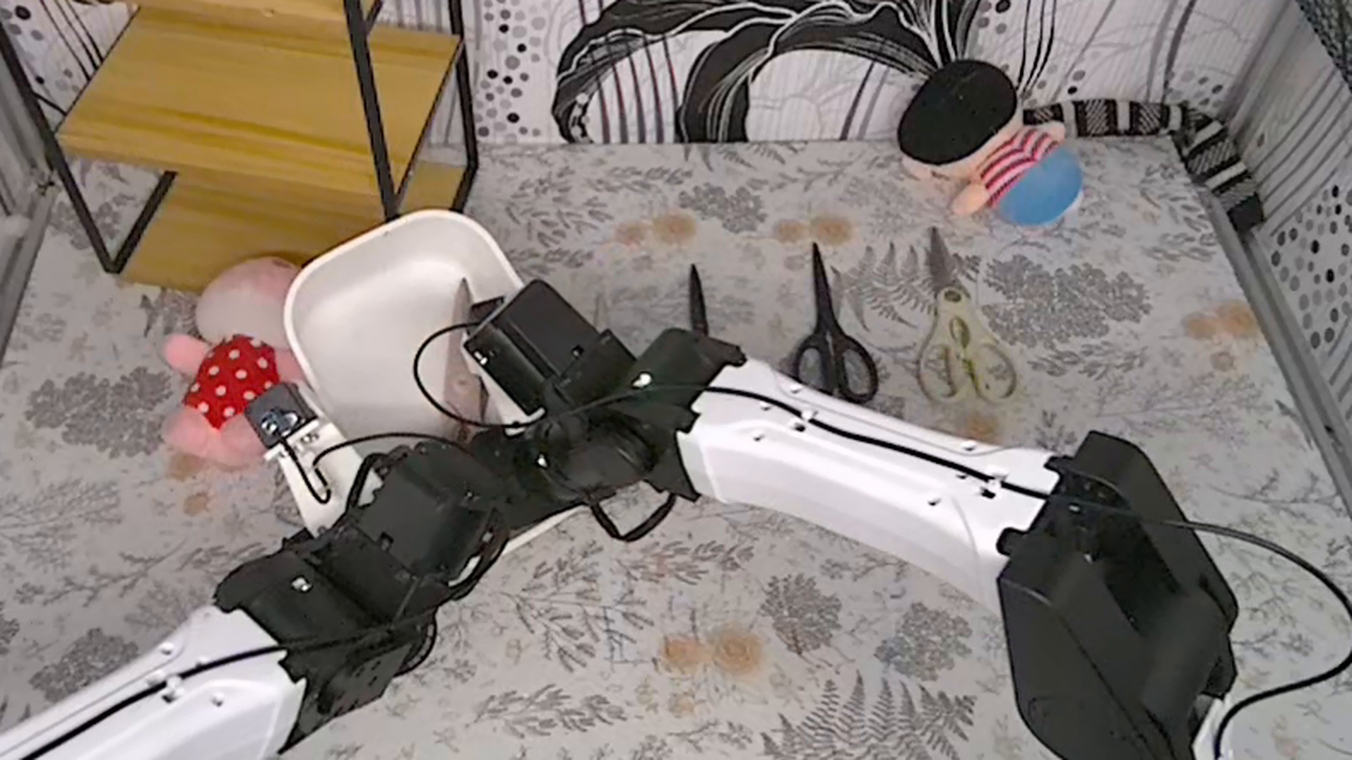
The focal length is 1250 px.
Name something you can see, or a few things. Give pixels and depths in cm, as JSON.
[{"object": "beige handled scissors", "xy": [954, 358], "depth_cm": 106.7}, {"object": "wooden three tier shelf", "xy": [219, 52], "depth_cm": 106.8}]
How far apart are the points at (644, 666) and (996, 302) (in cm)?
46.6
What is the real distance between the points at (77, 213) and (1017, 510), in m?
0.815
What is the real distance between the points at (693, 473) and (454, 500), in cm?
12.4
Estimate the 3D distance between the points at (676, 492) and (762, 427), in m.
0.074
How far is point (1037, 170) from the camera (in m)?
1.133
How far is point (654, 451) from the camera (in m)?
0.648
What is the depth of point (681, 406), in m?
0.638
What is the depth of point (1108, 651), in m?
0.500
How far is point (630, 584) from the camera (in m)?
0.949
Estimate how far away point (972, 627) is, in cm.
91.9
